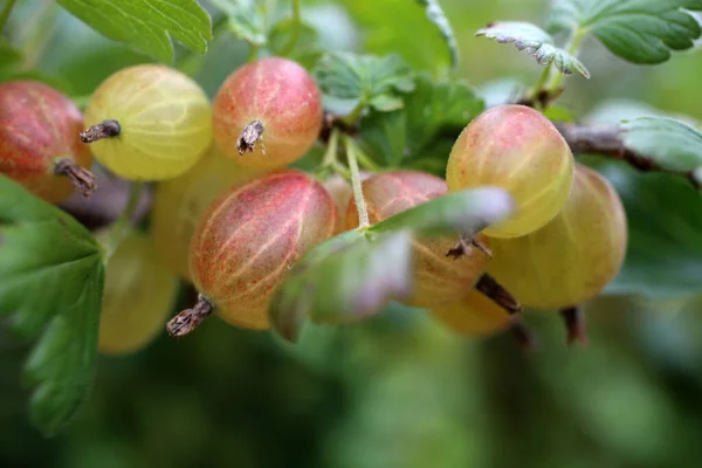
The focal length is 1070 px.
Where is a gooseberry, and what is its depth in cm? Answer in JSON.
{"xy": [254, 246], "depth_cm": 13.1}
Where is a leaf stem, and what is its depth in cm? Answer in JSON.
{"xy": [357, 185], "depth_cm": 13.3}
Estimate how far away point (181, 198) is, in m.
0.156
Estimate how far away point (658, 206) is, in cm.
19.0
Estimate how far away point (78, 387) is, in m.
0.138
